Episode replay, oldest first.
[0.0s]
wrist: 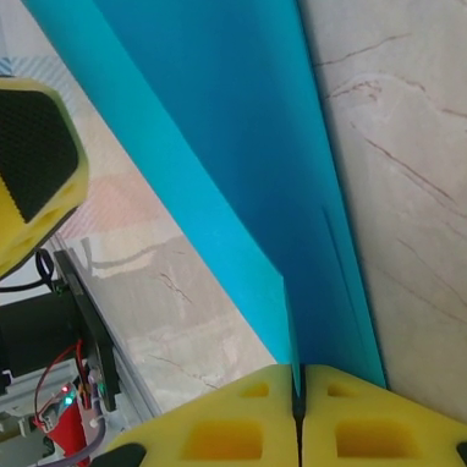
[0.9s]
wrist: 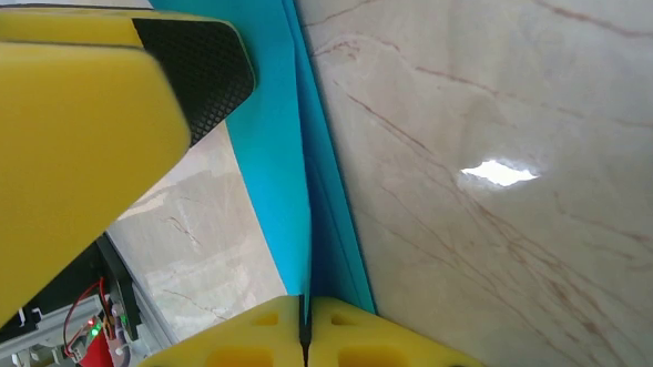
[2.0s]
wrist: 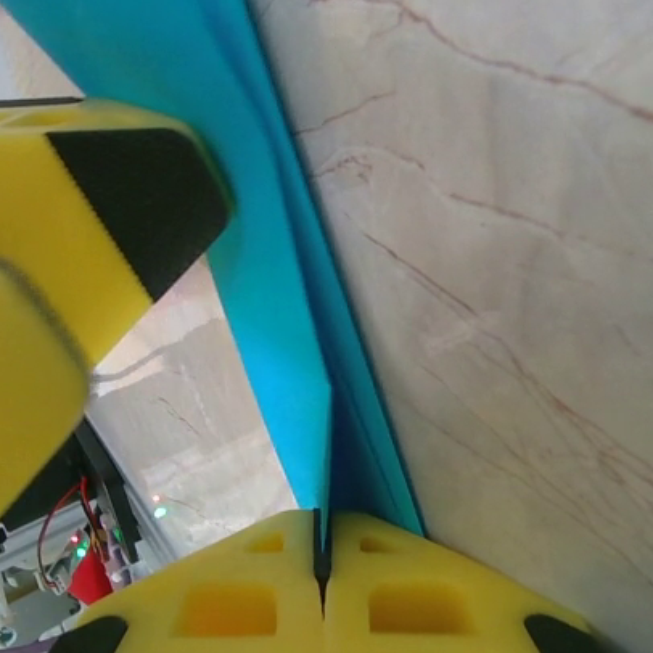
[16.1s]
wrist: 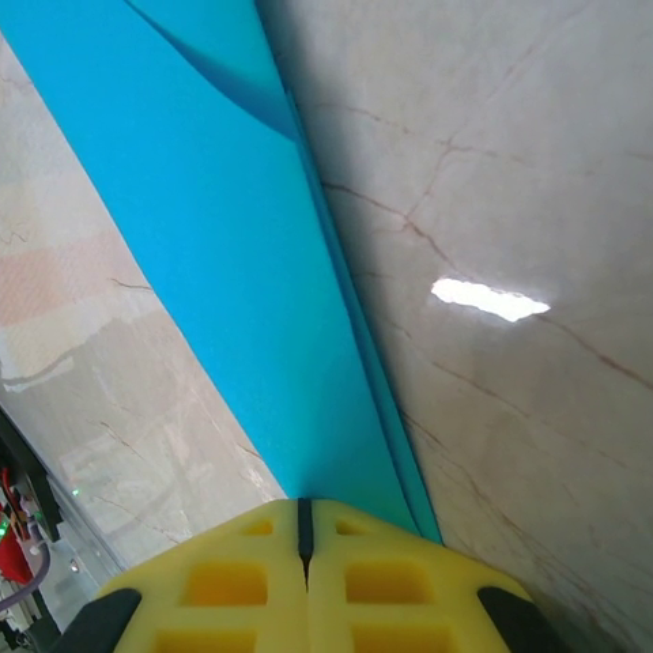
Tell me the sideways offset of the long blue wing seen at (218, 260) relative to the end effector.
Left 14 millimetres

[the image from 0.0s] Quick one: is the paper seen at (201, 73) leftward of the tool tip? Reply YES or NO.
YES

